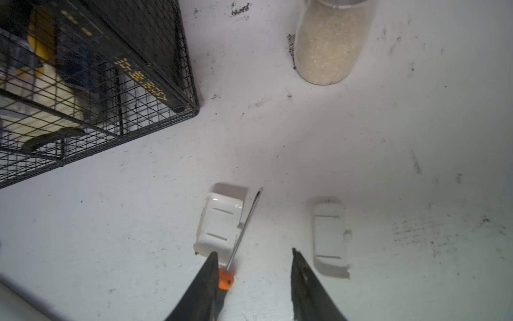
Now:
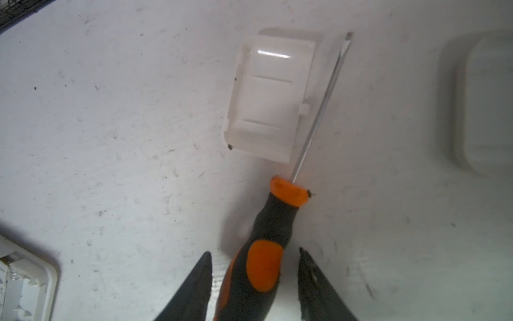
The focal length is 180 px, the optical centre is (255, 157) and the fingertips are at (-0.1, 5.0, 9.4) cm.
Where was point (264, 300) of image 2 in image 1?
out of view
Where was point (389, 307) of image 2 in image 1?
out of view
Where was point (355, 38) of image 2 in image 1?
[263, 193]
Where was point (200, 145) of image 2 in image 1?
[181, 246]
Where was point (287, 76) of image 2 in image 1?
[230, 210]
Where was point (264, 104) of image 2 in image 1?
[217, 226]
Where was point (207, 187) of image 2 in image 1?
[182, 275]
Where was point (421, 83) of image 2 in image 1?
[297, 219]
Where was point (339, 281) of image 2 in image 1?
out of view
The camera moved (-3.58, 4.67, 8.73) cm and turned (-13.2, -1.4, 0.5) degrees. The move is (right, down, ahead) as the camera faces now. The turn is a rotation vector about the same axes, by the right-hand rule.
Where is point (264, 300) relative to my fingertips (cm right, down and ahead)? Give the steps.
Same point in image 1: out of view, so can't triangulate
Depth ~ 8.0 cm
Right of the camera ~ 0.4 cm
Down from the camera ~ 5.9 cm
From the fingertips = (right, down, depth) - fingertips = (0.4, 5.9, 8.0) - (-0.1, 5.0, 9.4) = (0.5, 0.9, -1.4) cm
Is that point where the fingertips would close? yes
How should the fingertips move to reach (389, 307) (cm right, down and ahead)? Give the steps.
Same point in image 1: out of view, so can't triangulate
Depth ~ 8.9 cm
Right of the camera ~ 6.6 cm
Down from the camera ~ 6.9 cm
From the fingertips = (right, down, depth) - fingertips = (6.6, 6.9, 8.9) - (-0.1, 5.0, 9.4) = (6.7, 1.9, -0.5) cm
Is that point where the fingertips would close? no
